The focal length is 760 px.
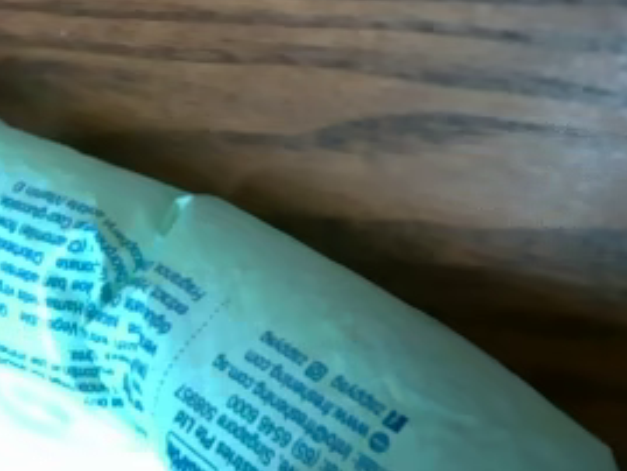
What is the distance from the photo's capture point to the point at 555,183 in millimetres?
85

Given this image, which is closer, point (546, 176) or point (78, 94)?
point (546, 176)

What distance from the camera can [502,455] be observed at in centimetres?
7.3

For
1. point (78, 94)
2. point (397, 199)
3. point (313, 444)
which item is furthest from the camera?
point (78, 94)

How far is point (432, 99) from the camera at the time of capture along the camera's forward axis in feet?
0.29

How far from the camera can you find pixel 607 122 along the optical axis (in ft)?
0.27

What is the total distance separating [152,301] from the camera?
0.276 feet

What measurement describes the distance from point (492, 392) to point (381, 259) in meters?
0.03

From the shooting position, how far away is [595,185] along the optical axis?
0.08 meters

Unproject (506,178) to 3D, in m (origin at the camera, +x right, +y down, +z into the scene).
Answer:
(0.022, -0.007, 0.088)

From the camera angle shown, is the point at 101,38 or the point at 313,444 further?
the point at 101,38

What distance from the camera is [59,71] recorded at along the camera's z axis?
4.73 inches

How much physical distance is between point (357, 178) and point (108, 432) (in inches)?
1.76

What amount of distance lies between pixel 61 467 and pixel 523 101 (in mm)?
73

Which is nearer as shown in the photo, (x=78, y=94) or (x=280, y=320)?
(x=280, y=320)

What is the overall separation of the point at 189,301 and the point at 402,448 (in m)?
0.03

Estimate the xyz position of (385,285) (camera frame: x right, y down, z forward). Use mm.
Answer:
(9, 7, 100)

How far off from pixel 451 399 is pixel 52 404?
0.05 metres

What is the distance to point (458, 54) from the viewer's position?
0.09 meters

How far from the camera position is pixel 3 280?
0.300ft

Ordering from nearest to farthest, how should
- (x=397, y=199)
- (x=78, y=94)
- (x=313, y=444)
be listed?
(x=313, y=444) → (x=397, y=199) → (x=78, y=94)

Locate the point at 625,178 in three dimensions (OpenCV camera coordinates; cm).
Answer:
(3.3, -0.6, 8.2)

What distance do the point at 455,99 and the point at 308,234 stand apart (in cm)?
2.8
